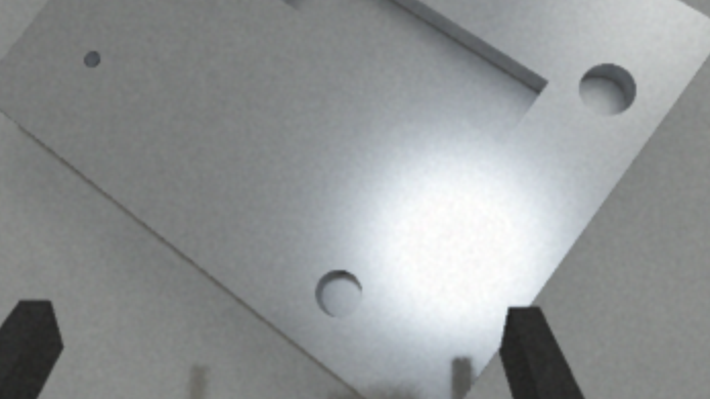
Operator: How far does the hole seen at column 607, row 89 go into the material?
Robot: 0.01 m.
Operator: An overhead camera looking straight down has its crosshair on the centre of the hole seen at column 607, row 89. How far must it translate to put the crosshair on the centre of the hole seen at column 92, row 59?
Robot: 0.18 m.
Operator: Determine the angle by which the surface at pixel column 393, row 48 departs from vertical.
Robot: 90 degrees.
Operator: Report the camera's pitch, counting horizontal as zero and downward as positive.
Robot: 78 degrees.
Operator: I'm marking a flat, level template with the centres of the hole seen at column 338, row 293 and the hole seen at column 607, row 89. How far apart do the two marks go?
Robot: 0.11 m.
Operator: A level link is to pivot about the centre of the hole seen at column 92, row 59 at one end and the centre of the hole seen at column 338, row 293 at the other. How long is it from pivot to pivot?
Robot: 0.13 m.
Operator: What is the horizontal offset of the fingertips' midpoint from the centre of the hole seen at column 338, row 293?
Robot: 0.01 m.
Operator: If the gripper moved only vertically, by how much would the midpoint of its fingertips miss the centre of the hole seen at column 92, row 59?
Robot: 0.14 m.
